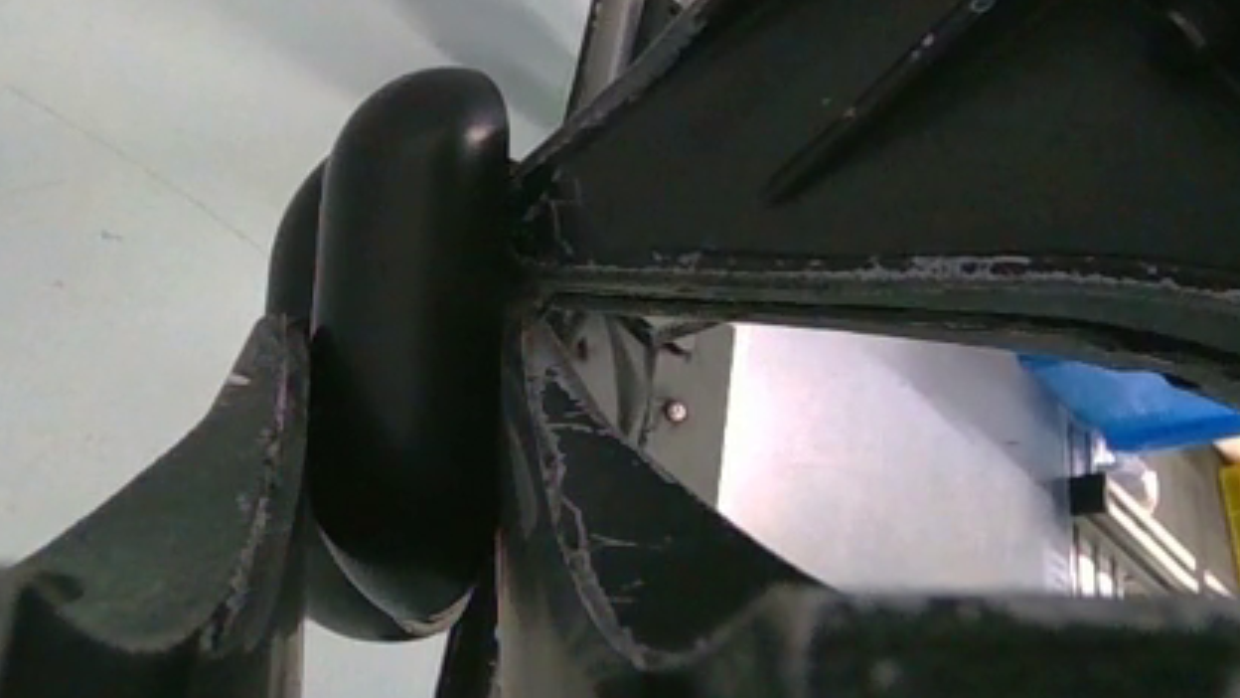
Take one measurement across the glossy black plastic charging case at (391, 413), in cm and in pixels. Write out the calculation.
True size ≈ 6.3 cm
Endpoints: (391, 85), (391, 633)
Size in pixels = 633 - 85 = 548 px
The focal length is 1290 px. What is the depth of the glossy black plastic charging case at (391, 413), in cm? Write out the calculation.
Distance = focal length · true size / size in pixels = 1290 · 6.3 / 548 = 14.8 cm
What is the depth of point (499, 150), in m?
0.150
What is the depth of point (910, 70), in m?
0.140
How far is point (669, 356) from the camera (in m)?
0.620
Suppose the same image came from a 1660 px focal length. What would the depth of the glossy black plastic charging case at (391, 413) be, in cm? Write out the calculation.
Distance = focal length · true size / size in pixels = 1660 · 6.3 / 548 = 19.1 cm
